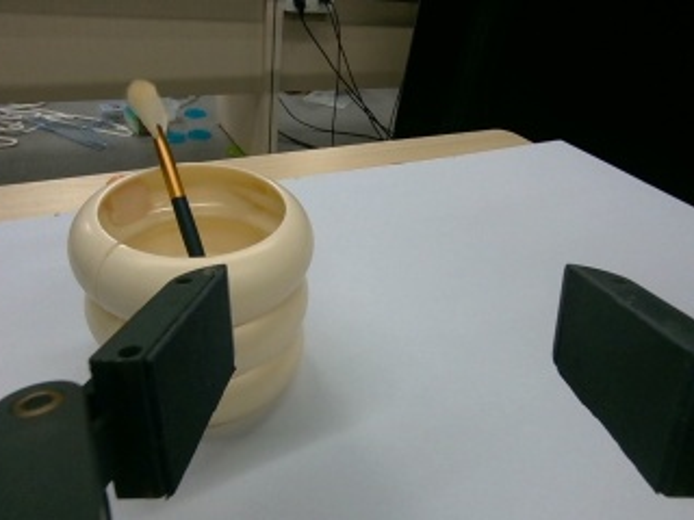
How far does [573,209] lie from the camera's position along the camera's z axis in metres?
0.473

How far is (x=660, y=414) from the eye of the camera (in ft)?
0.234

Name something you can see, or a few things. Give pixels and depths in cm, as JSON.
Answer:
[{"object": "brush", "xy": [170, 172], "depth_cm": 22.5}, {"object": "pot", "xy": [270, 282], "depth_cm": 19.0}]

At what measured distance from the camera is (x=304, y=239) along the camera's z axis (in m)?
0.209

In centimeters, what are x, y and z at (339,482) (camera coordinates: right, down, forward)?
(-0.3, 10.2, 21.6)

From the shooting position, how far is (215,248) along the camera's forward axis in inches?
10.24

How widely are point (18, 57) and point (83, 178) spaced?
3.718ft

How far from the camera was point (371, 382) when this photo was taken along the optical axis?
26.5 centimetres

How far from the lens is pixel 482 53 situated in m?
1.289

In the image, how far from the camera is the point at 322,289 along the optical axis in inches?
12.72

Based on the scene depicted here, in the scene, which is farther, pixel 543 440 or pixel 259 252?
pixel 543 440

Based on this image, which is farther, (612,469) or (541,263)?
(541,263)

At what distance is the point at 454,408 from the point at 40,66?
1.506 m

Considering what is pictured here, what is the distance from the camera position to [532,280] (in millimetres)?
362

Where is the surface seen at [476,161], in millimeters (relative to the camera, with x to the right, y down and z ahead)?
(149, -114, 539)

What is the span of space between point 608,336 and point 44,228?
0.371 metres

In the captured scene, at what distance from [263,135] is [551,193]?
1.379 m

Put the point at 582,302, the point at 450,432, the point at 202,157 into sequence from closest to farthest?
the point at 582,302 < the point at 450,432 < the point at 202,157
